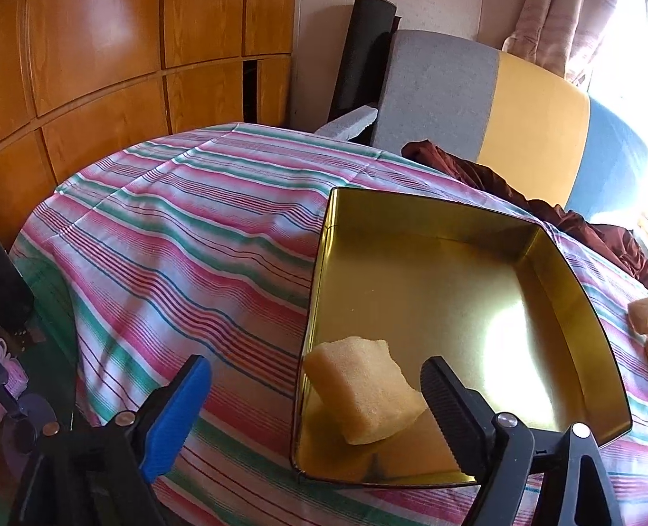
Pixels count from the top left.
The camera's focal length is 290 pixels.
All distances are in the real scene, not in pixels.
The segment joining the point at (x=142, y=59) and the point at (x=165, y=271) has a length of 67.7 centimeters.
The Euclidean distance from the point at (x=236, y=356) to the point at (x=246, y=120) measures 110.2 centimeters.
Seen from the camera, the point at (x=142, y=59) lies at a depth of 50.5 centimeters.
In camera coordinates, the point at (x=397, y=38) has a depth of 79.1 centimeters.
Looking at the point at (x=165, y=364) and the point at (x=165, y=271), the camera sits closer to the point at (x=165, y=364).
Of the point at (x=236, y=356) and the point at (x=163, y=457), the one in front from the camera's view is the point at (x=163, y=457).
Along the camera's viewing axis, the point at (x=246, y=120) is 105.9 centimeters out.
